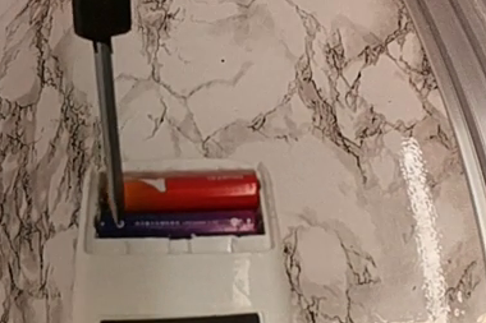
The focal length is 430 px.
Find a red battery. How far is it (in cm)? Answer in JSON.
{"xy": [179, 192], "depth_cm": 12.1}
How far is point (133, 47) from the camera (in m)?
0.343
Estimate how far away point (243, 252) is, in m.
0.106
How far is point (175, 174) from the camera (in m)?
0.125
